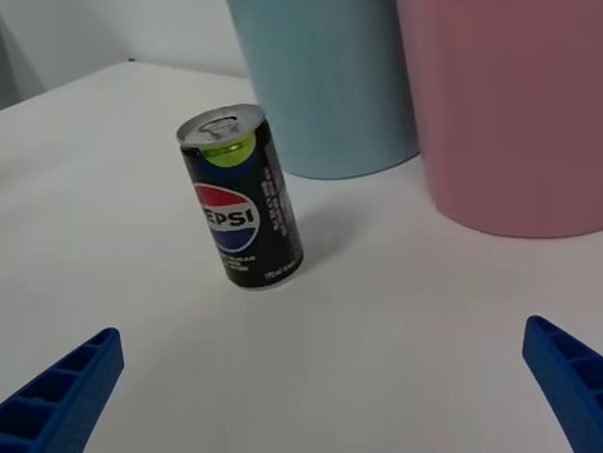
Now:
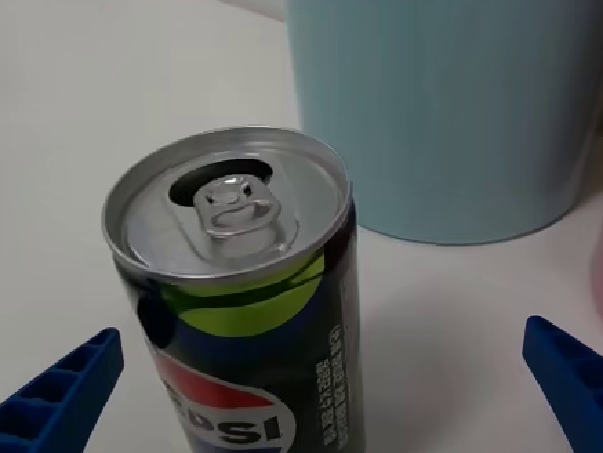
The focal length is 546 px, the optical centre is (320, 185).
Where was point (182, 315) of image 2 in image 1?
[209, 160]
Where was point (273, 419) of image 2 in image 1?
[249, 210]
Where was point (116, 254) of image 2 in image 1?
[184, 144]
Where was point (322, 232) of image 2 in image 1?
[253, 126]
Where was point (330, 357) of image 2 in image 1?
[266, 180]
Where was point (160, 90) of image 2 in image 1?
[174, 132]
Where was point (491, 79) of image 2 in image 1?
[347, 80]
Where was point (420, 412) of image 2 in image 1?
[330, 242]
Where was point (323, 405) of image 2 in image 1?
[268, 206]
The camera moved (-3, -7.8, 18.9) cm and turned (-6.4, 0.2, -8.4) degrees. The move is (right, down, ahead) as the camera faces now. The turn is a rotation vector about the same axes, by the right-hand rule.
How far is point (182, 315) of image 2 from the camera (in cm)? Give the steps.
Match in image 1: (209, 160)
Lens distortion: small
Corrected for the turn = (209, 160) rotated by (6.4, -0.2, 8.4) degrees = (215, 82)
Disparity in y = 82 − 315 = -233 px
Pixels from centre = 82 − 185 = -103 px
Depth = (focal length × move down − pixels from centre × move ahead) / disparity = (546 × (-7.8) − (-103) × 18.9) / (-233) = (-4258.8 − (-1946.7)) / (-233) = -2312.1 / (-233) = 9.9 cm
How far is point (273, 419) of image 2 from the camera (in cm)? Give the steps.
Match in image 1: (249, 210)
Lens distortion: small
Corrected for the turn = (249, 210) rotated by (6.4, -0.2, 8.4) degrees = (248, 138)
Disparity in y = 138 − 419 = -281 px
Pixels from centre = 138 − 185 = -47 px
Depth = (focal length × move down − pixels from centre × move ahead) / disparity = (546 × (-7.8) − (-47) × 18.9) / (-281) = (-4258.8 − (-888.3)) / (-281) = -3370.5 / (-281) = 12.0 cm
